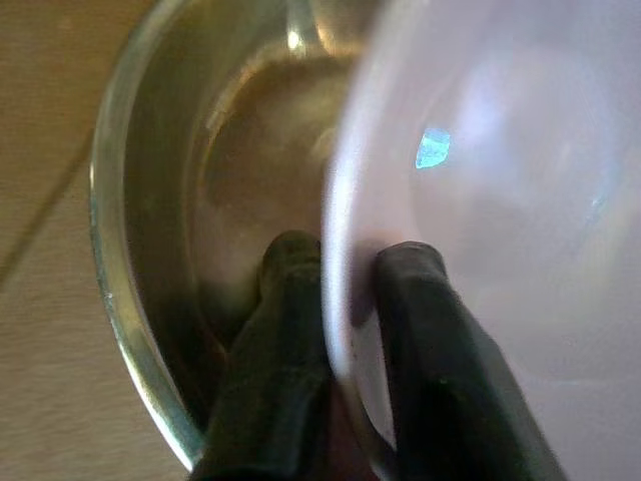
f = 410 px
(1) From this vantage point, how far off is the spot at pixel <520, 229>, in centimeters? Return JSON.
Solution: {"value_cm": 11.9}
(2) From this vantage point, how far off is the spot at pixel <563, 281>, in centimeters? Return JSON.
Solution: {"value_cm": 12.4}
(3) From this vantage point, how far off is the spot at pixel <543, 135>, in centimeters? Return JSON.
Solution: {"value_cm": 11.2}
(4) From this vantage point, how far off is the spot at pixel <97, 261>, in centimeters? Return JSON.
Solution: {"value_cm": 8.4}
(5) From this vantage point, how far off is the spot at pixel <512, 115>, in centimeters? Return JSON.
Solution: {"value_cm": 10.8}
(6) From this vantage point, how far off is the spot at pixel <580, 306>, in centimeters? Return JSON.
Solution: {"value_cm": 12.4}
